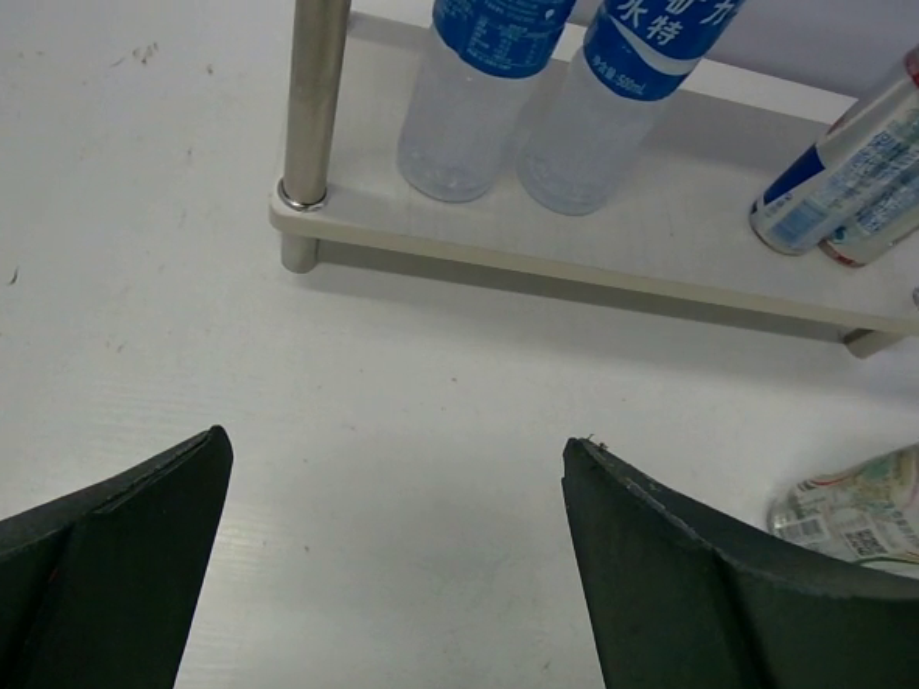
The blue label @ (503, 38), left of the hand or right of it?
right

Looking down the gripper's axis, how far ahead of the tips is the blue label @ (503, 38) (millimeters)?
220 millimeters

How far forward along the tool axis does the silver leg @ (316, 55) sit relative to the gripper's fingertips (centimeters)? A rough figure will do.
20 centimeters

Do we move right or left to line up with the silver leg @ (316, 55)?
left

